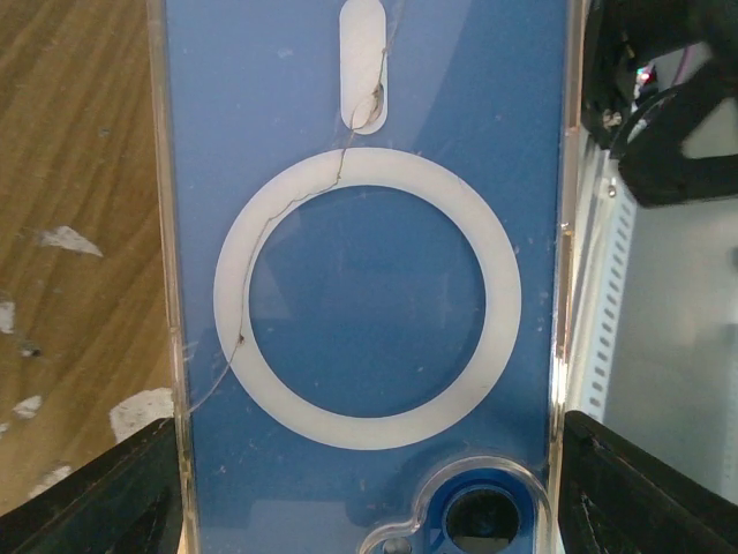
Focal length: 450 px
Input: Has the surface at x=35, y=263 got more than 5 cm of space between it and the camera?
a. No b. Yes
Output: b
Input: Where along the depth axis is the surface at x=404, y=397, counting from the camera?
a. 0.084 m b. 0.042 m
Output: a
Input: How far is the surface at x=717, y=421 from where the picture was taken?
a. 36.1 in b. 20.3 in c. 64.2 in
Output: b
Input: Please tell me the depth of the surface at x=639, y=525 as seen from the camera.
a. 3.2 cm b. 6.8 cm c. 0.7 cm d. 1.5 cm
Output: b
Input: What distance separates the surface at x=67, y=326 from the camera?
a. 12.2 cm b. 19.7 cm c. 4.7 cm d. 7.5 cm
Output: a
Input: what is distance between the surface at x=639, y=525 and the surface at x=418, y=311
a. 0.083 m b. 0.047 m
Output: b
